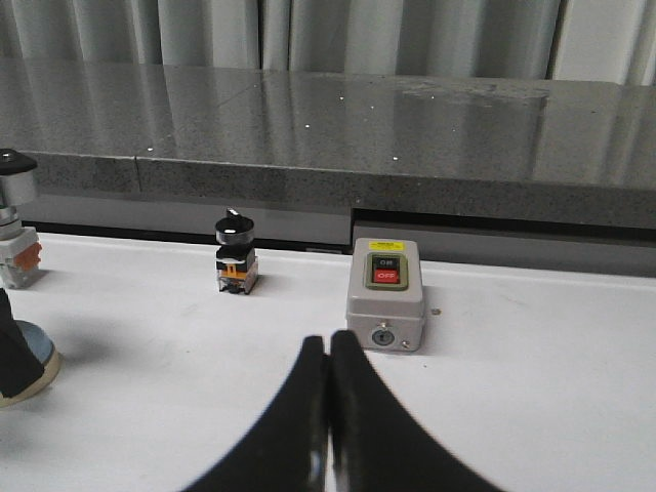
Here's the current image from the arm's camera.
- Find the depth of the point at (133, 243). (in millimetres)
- The depth is 555 millimetres.
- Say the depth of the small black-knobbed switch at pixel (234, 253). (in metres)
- About 0.45 metres from the camera.
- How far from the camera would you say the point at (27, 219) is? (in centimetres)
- Close to 58 centimetres.
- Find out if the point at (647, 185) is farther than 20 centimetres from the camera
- Yes.
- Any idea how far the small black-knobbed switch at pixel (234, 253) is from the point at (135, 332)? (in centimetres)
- About 10 centimetres, straight-line.
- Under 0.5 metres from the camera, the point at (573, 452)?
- Yes.
